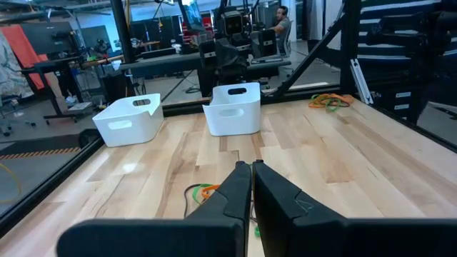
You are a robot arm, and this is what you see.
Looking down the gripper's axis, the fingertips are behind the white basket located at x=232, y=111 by 420 mm.
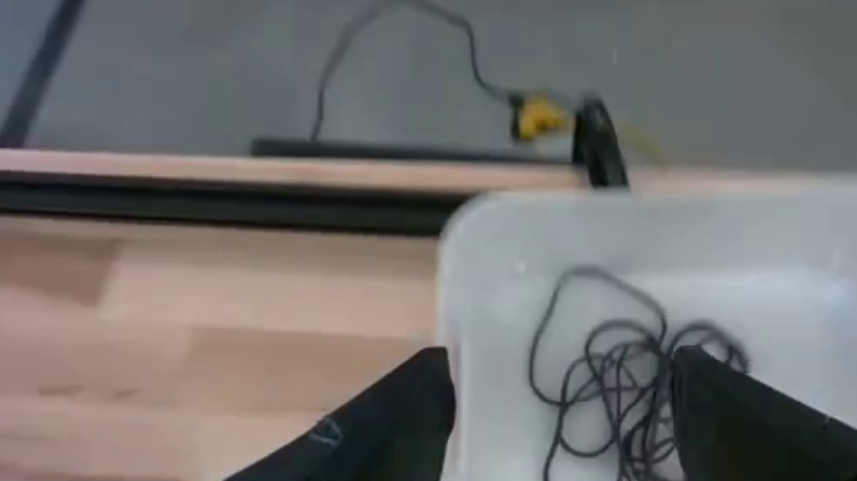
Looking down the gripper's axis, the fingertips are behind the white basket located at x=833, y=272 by 157 mm.
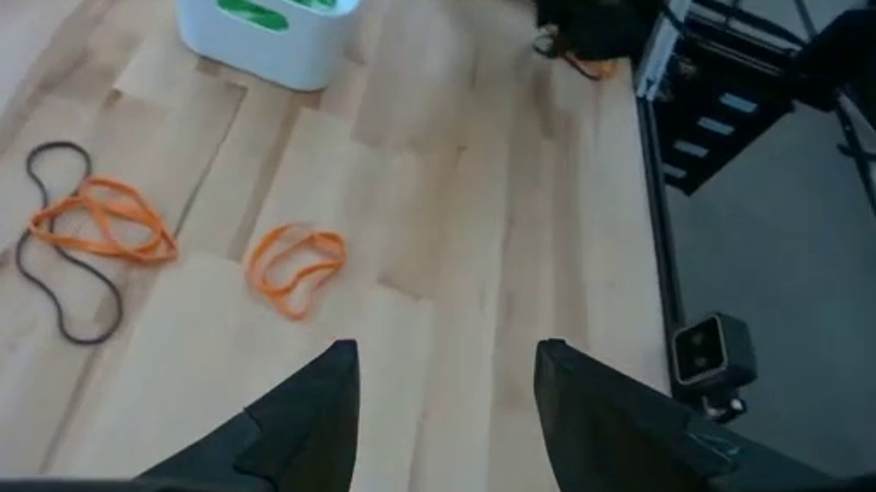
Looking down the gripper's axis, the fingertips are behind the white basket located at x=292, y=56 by 357 mm.
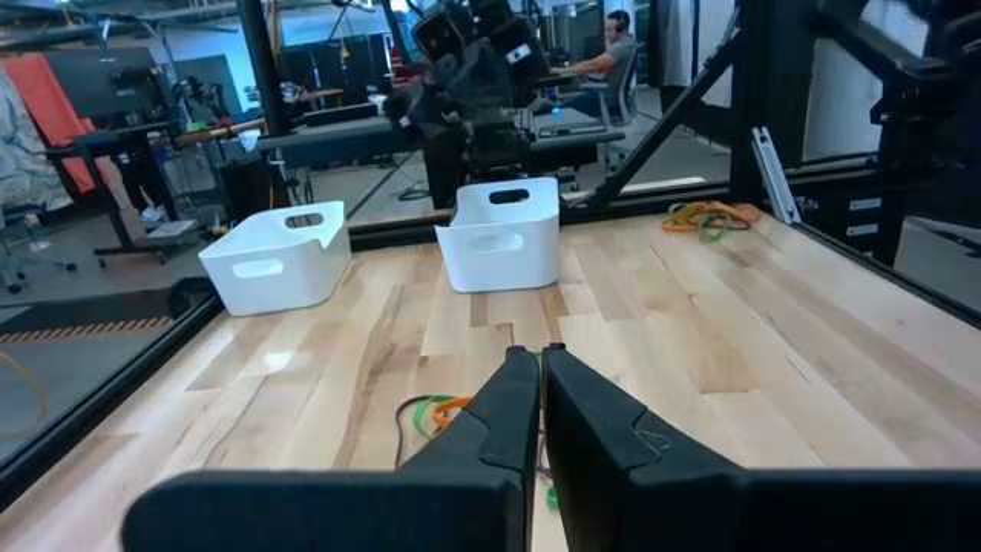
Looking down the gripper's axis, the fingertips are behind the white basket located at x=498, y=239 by 409 mm.
